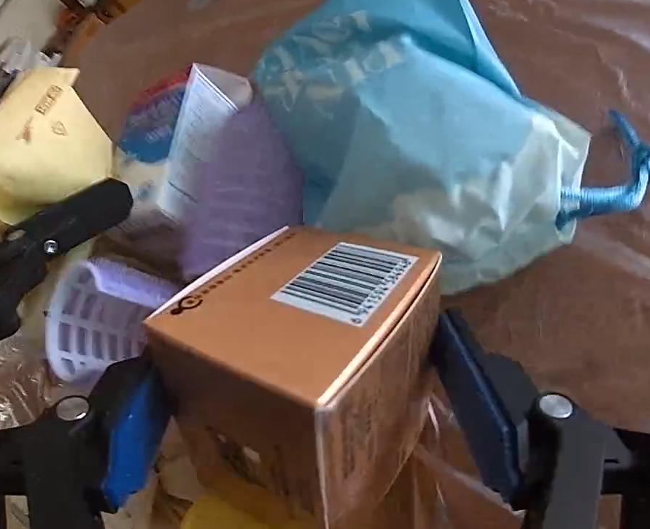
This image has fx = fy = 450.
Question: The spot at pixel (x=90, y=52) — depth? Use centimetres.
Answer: 42.2

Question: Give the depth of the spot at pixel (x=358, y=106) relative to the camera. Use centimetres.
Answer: 12.2

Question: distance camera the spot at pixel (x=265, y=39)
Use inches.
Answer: 9.9

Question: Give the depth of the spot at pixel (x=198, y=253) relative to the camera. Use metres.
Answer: 0.149

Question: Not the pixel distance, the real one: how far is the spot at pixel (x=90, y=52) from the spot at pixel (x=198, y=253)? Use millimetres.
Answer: 424

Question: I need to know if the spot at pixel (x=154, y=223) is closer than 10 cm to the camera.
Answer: No.

